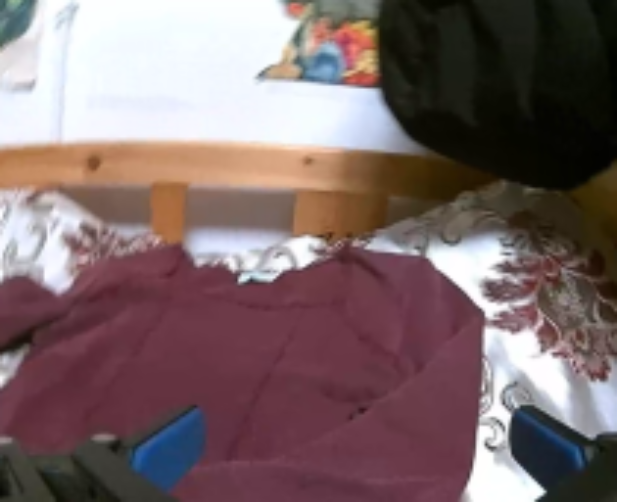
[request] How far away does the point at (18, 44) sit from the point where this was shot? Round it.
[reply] About 0.59 metres.
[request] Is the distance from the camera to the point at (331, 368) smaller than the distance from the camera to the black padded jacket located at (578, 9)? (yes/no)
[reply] No.
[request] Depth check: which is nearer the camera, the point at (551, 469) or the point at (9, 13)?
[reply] The point at (551, 469).
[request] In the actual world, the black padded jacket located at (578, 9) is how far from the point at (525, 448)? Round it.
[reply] About 0.32 metres.
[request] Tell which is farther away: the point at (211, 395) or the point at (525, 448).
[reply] The point at (211, 395).
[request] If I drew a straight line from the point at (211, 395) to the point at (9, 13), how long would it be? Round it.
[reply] About 0.67 metres.
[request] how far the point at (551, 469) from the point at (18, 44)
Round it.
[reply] About 0.81 metres.
